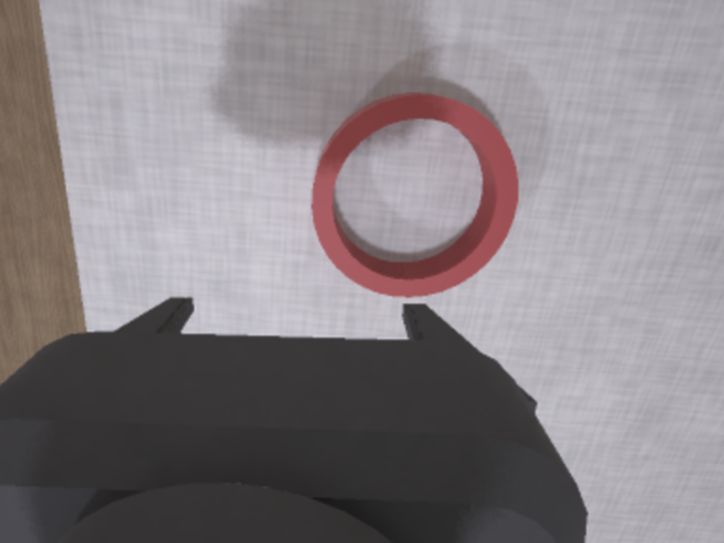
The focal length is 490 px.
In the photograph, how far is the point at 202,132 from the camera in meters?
0.235

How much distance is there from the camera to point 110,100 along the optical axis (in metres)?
0.227

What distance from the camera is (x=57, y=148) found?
1050 mm

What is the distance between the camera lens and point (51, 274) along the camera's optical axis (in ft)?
3.810

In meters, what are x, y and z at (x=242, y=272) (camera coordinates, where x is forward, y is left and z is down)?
(0.264, 0.066, 0.001)

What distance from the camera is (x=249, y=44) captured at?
0.222 m

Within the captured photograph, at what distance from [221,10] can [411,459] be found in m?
0.224

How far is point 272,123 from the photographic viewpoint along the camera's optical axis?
236 mm

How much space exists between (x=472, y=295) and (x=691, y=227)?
114mm

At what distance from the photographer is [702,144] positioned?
0.252 metres

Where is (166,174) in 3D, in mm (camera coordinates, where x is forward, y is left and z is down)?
(241, 100, -49)

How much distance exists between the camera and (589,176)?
0.837ft

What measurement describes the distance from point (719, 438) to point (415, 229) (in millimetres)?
243

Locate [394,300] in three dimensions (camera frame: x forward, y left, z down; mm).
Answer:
(275, -18, 17)

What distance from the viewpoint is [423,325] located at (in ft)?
0.408
